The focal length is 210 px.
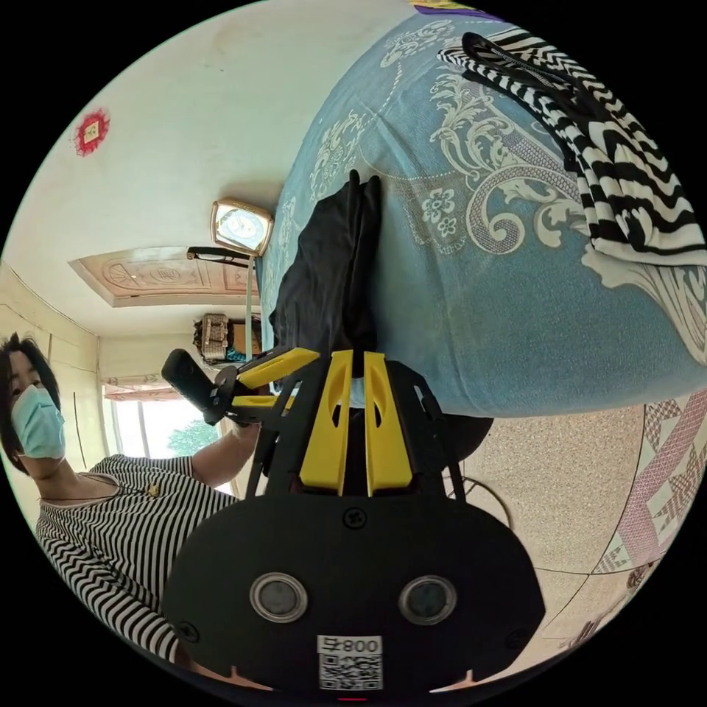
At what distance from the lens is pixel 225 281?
1.93 meters

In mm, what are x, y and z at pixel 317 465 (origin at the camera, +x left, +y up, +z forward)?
(12, -35, 63)

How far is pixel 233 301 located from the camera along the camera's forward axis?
90.79 inches

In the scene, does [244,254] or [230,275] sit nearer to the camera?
[244,254]

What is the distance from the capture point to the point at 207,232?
1.07 metres

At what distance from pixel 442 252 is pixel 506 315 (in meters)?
0.08

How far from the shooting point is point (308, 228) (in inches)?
15.97

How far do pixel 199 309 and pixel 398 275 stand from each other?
2894mm

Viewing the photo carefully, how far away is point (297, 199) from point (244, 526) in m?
0.90

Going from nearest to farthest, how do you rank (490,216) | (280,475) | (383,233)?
(280,475)
(490,216)
(383,233)

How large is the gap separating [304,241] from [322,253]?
0.10 metres

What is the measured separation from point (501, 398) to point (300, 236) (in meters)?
0.53

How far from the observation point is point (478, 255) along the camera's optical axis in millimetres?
134

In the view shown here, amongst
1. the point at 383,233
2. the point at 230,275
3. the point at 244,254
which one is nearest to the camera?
the point at 383,233

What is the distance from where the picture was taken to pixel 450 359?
0.535 feet

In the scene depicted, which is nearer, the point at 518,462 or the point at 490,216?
the point at 490,216

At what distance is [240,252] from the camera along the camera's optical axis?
1.26 meters

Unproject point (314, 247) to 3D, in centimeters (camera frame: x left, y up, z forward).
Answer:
(8.5, 24.4, 40.6)

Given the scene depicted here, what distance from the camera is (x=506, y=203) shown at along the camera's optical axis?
0.10 meters

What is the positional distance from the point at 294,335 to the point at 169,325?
3.24 m

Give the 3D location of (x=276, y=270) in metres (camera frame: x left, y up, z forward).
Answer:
(0.378, 0.434, 0.914)

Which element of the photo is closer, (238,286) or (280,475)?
(280,475)

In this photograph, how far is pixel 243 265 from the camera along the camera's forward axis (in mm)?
1540
